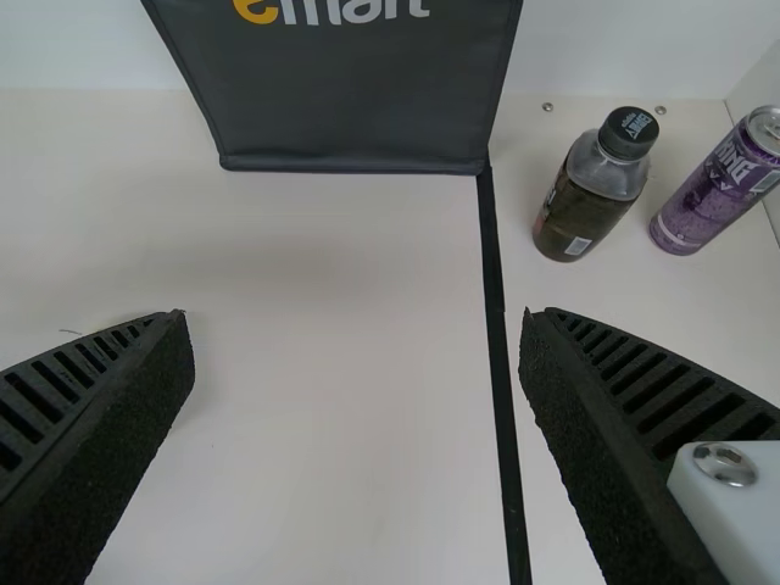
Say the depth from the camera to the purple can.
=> It's 38.9cm away.
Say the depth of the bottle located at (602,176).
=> It's 38.3cm away.
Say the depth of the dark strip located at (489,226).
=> It's 51.6cm away.
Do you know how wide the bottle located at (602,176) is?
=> My estimate is 6.4cm.
